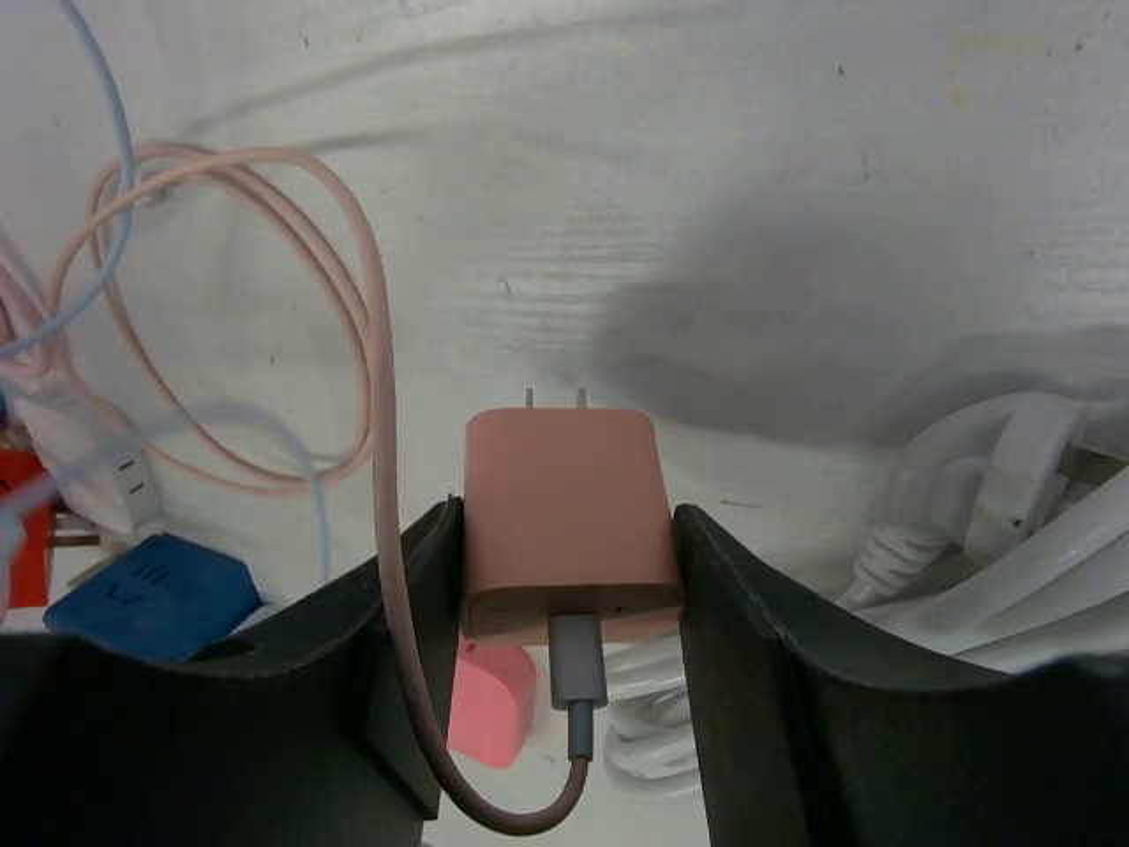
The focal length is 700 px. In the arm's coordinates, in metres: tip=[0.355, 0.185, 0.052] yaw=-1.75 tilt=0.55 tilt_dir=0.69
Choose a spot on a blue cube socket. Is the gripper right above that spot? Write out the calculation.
Blue cube socket: at (173, 595)
Spot straight below the gripper: (572, 518)
Offset right in the picture ≈ -0.200 m
Offset up in the picture ≈ -0.119 m
Picture right, in the arm's axes = (cos(yaw), sin(yaw)) = (cos(-1.75), sin(-1.75)) = (-0.178, -0.984)
Picture up, in the arm's axes = (-sin(yaw), cos(yaw)) = (0.984, -0.178)
Move = offset right × picture right + offset up × picture up = -0.200 × (-0.178, -0.984) + (-0.119) × (0.984, -0.178) = (-0.081, 0.218) m
Goal = tip + move = (0.355, 0.185) + (-0.081, 0.218) = (0.274, 0.403) m
Distance to move = √((-0.081)² + 0.218²) = 0.233 m
Lined up (within 0.02 m)? 0.233 ≥ 0.02, so no
